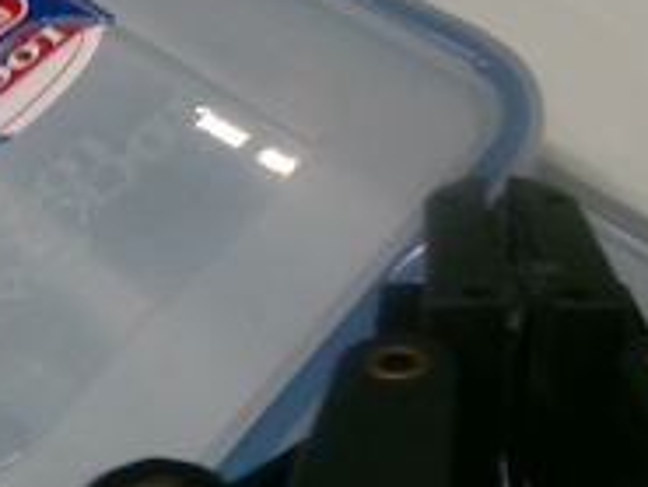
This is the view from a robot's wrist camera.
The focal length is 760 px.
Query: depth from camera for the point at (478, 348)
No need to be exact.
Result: Approx. 8 cm.
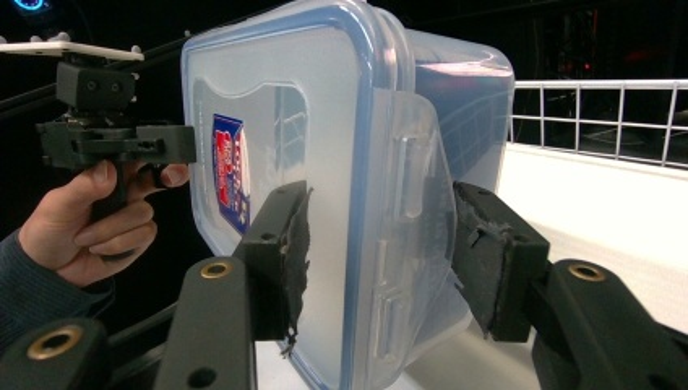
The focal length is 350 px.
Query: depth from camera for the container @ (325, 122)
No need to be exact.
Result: Approx. 9 cm.
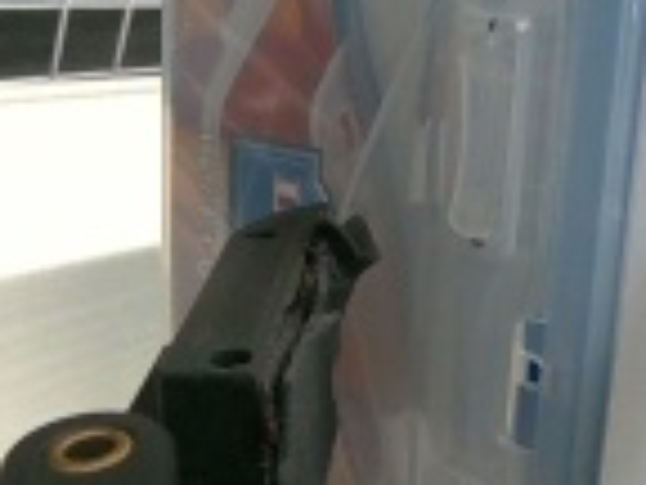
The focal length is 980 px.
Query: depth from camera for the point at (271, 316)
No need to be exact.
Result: Approx. 8 cm.
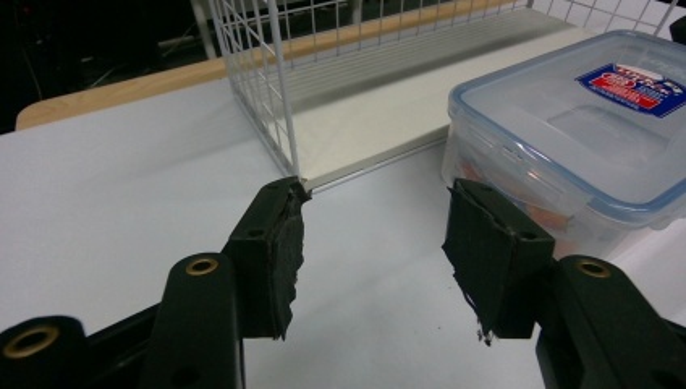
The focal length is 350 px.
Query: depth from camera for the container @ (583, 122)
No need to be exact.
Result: Approx. 20 cm.
